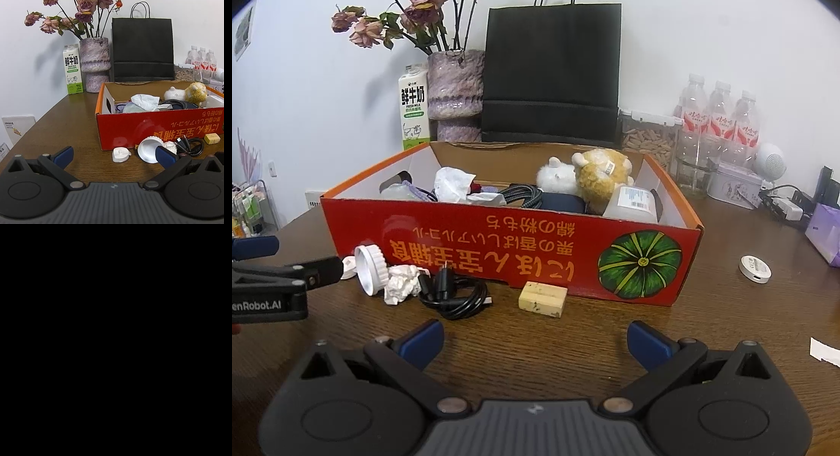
closer one (the small white clip at pixel (120,155), the surface at (60,19)): The small white clip at pixel (120,155)
estimated depth of the white jar lid at pixel (147,149): 18.2 cm
the black paper bag at pixel (142,49) distance from lens: 47.9 cm
farther item, the milk carton at pixel (72,68) vs the yellow block at pixel (212,138): The milk carton
more distant: the surface at (36,103) or the surface at (171,114): The surface at (36,103)
farther from camera (the red cardboard box at pixel (167,125) vs the surface at (67,111)): The surface at (67,111)
range to the surface at (215,103): 23.3 cm
depth to the surface at (201,79): 48.2 cm
